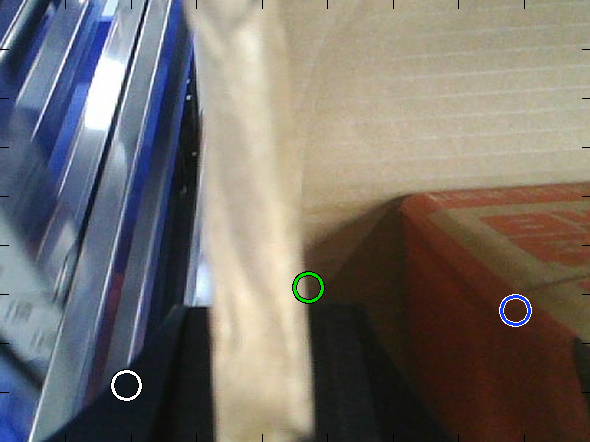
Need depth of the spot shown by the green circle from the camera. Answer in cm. 27.2
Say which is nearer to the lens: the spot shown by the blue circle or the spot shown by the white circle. spot shown by the white circle
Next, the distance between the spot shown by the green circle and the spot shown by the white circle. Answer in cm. 19.2
